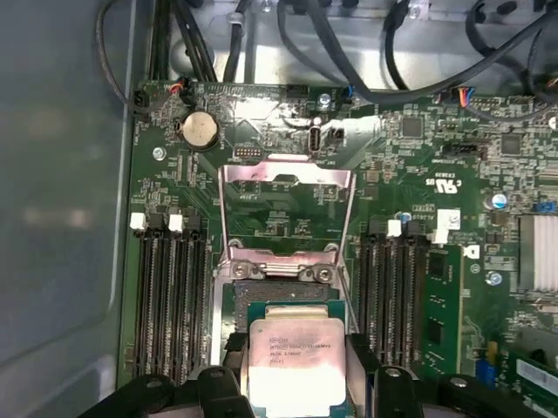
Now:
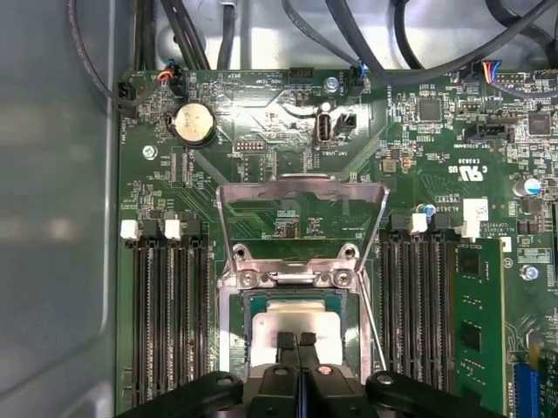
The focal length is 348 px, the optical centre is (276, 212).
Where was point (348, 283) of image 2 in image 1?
[329, 278]
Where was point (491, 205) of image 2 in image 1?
[463, 215]
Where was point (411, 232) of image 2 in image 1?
[387, 236]
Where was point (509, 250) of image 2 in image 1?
[477, 257]
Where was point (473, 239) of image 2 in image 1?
[441, 245]
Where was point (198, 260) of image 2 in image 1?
[197, 252]
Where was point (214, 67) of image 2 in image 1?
[220, 79]
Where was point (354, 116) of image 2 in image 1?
[342, 130]
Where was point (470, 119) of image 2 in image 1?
[448, 137]
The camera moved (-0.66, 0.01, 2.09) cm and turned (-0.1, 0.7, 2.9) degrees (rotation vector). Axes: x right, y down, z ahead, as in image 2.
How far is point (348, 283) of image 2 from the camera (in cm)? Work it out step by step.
Match in image 1: (329, 278)
Lens distortion: small
Corrected for the turn = (329, 278) rotated by (0.1, -0.7, -2.9) degrees = (328, 275)
Parallax in x = 328 - 348 = -20 px
Pixels from centre = 328 - 276 = 52 px
Depth = (focal length · move right - pixels from centre · move ahead) / parallax = (348 · (-0.66) - 52 · 2.09) / (-20) = (-229.68 - 108.68) / (-20) = -338.36 / (-20) = 16.9 cm
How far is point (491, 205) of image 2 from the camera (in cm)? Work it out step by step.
Match in image 1: (463, 215)
Lens distortion: small
Corrected for the turn = (463, 215) rotated by (0.1, -0.7, -2.9) degrees = (457, 205)
Parallax in x = 457 - 491 = -34 px
Pixels from centre = 457 - 276 = 181 px
Depth = (focal length · move right - pixels from centre · move ahead) / parallax = (348 · (-0.66) - 181 · 2.09) / (-34) = (-229.68 - 378.29) / (-34) = -607.97 / (-34) = 17.9 cm
